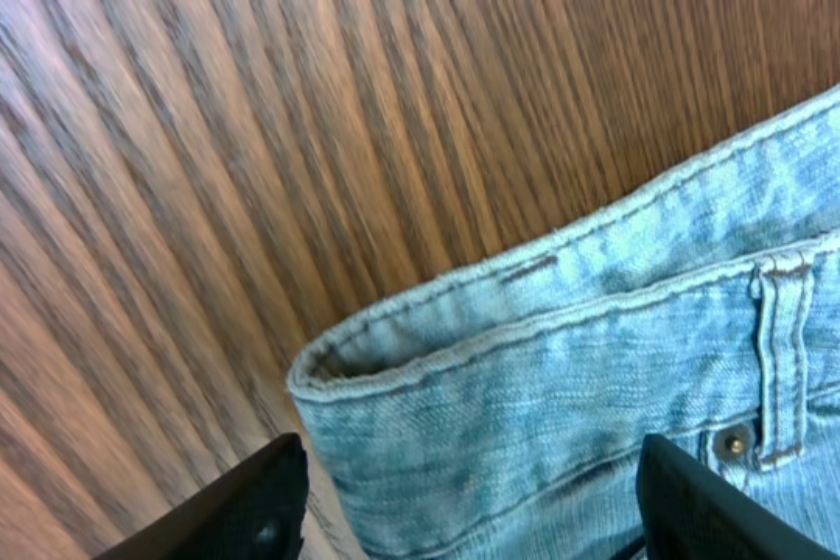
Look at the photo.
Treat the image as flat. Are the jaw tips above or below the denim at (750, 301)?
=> below
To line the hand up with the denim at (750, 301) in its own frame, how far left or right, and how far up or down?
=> right by 5.6 centimetres; up by 2.4 centimetres
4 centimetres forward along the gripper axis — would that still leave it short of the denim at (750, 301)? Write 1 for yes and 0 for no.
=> 0
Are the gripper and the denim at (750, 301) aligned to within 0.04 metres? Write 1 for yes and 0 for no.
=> 0
